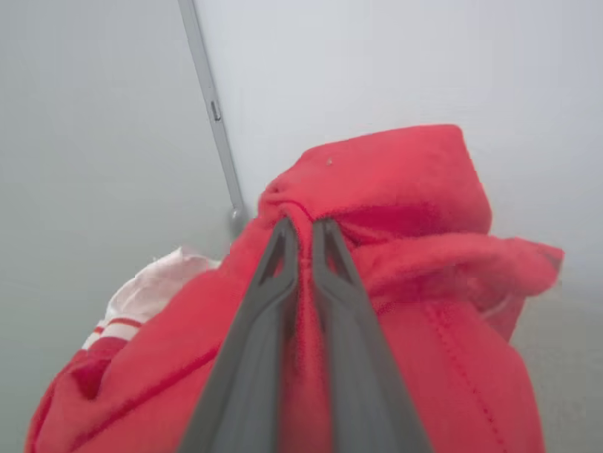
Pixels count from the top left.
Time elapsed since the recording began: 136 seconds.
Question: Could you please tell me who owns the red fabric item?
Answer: I can't tell from the photo who owns it.

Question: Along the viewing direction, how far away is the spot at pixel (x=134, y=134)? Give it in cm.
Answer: 52.4 cm

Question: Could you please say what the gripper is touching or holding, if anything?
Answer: The gripper appears to be pinching a piece of soft red fabric.

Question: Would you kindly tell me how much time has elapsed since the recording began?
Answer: 136 seconds.

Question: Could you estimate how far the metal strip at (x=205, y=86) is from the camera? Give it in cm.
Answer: 61.7 cm

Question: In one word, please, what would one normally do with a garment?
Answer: Wear

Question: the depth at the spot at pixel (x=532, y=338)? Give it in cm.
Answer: 35.0 cm

